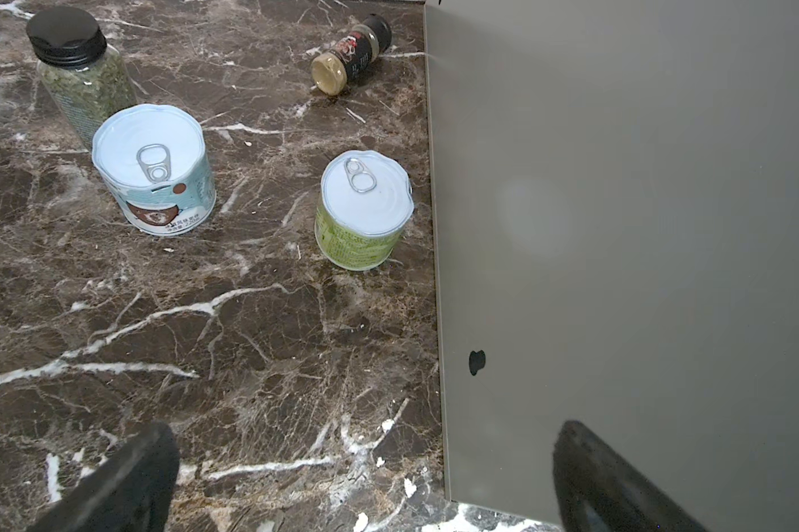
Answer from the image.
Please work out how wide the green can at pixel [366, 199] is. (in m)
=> 0.071 metres
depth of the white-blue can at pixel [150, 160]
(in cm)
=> 27.3 centimetres
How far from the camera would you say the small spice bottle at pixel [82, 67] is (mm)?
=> 262 millimetres
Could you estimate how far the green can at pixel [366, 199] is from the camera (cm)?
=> 29.3 centimetres
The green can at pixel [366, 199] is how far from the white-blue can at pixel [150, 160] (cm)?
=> 15.8 centimetres
